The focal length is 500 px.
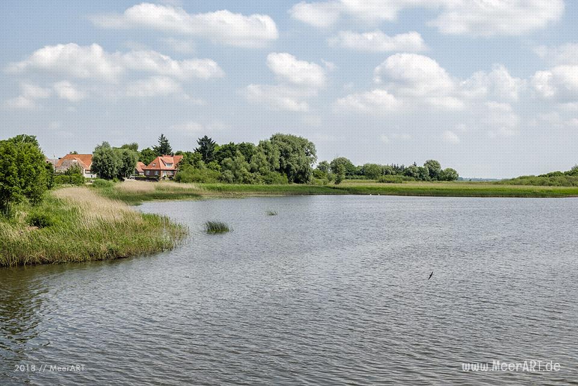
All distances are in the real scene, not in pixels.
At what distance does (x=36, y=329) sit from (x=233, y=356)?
223 inches

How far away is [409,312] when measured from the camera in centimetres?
1531

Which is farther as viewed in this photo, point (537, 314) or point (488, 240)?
point (488, 240)

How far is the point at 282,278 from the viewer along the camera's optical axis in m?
20.0

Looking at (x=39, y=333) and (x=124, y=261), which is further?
(x=124, y=261)

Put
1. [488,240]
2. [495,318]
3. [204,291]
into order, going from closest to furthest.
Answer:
1. [495,318]
2. [204,291]
3. [488,240]

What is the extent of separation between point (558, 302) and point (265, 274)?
35.1ft

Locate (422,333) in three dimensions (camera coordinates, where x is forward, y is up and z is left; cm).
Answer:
(1327, -370, -351)

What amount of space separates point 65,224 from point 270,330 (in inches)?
578

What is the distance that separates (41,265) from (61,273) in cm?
190

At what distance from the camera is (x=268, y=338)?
13.0m

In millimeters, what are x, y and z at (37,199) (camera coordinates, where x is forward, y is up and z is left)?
(27469, -344, 13684)

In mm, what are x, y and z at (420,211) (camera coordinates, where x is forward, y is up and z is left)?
(56500, -2056, -14730)

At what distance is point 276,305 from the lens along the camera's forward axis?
16.1m

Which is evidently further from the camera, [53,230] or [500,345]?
[53,230]

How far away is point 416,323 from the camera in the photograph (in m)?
14.2

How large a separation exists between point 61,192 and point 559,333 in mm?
38092

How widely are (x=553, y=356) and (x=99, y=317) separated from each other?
11.9m

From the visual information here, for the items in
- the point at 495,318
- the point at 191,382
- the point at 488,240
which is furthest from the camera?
the point at 488,240

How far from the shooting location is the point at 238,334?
1326 cm

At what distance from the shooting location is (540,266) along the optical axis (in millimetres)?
22625

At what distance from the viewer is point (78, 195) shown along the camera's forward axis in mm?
37875

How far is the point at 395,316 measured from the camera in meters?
14.8
